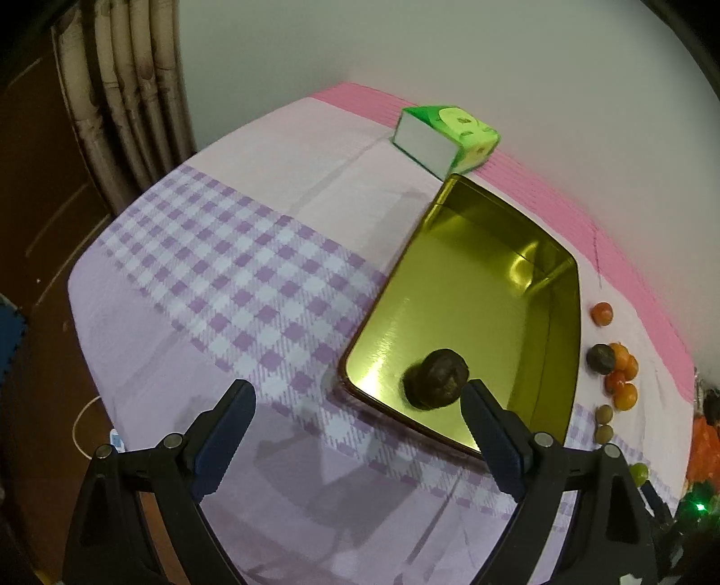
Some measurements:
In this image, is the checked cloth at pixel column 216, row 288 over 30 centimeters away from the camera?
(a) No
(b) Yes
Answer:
(a)
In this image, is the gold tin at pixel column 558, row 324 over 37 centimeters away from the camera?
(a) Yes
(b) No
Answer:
(b)
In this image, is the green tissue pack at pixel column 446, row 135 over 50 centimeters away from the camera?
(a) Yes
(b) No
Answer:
(b)
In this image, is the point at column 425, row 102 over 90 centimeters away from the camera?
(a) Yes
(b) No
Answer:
(b)
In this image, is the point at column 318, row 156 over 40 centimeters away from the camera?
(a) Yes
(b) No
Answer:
(b)
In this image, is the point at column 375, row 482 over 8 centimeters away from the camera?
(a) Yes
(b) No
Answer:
(a)
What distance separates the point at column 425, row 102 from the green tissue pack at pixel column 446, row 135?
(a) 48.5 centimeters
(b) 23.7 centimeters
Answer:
(b)
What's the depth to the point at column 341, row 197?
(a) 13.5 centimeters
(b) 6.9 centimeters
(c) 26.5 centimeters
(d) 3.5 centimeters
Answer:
(c)
